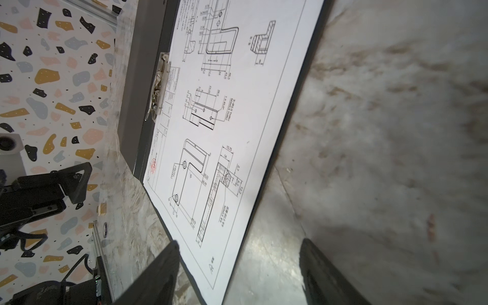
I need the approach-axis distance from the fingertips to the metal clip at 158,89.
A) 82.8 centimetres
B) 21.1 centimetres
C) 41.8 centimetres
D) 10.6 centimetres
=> B
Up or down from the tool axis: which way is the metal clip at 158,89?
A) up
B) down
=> A
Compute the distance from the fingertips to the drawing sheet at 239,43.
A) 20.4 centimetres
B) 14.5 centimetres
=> B
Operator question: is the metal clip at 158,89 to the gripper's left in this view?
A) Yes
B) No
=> A
